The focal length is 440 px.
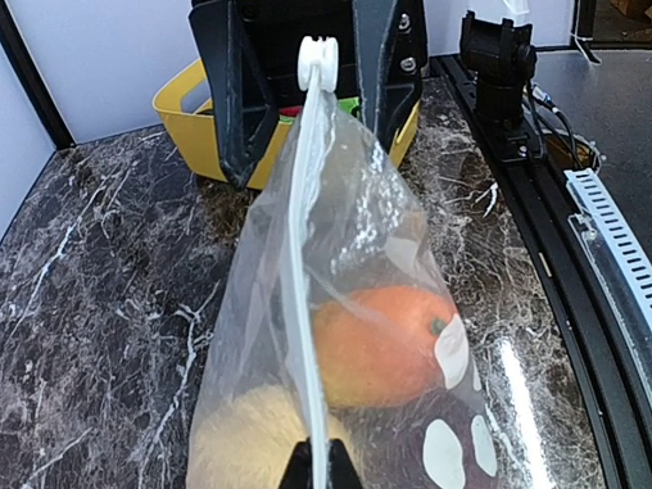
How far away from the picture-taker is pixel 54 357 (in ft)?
1.309

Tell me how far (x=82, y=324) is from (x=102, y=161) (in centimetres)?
32.9

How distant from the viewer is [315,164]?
0.334ft

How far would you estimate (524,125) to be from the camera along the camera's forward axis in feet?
1.705

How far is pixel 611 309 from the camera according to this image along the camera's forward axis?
0.341 metres

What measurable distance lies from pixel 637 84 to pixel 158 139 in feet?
2.604

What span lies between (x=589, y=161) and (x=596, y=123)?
0.289ft

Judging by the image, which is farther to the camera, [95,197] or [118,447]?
[95,197]

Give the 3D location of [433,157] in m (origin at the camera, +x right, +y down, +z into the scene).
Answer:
(0.131, -0.105, 0.517)

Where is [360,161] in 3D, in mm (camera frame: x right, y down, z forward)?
(9, -21, 112)

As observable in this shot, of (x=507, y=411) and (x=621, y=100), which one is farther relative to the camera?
(x=621, y=100)

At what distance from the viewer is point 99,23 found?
2.036ft

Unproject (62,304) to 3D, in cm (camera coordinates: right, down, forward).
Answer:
(-30.7, 7.4, 44.9)

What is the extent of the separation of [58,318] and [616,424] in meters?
0.559

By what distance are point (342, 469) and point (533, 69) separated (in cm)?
51.1

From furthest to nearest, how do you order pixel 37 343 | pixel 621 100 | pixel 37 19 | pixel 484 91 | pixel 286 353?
pixel 37 19 → pixel 621 100 → pixel 484 91 → pixel 37 343 → pixel 286 353

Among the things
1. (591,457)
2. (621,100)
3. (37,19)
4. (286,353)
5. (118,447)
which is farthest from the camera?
(37,19)

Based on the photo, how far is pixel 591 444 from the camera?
27.1 centimetres

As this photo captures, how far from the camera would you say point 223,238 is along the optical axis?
48.1 cm

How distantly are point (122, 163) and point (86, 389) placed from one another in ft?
1.250

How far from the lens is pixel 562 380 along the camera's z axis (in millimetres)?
311

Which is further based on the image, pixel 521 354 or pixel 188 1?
pixel 188 1

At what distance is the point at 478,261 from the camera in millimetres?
406
